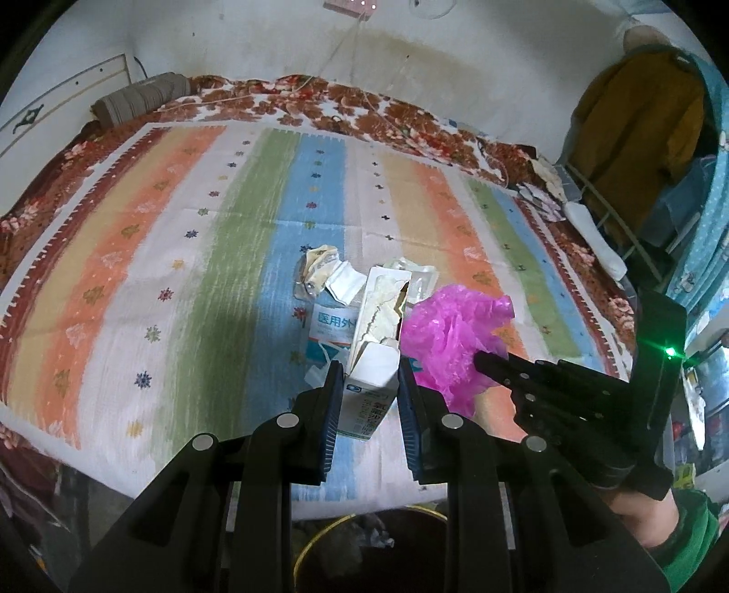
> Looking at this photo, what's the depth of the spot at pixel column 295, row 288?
About 37.4 centimeters
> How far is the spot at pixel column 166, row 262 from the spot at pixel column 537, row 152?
About 151.8 centimeters
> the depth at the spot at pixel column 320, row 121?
About 75.0 centimeters
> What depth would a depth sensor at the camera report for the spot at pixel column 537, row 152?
About 106.3 centimeters
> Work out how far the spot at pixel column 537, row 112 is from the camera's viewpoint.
About 90.5 centimeters
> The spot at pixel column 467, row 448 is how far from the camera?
About 6.2 centimeters
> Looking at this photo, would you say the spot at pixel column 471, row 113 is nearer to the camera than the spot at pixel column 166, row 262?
Nope
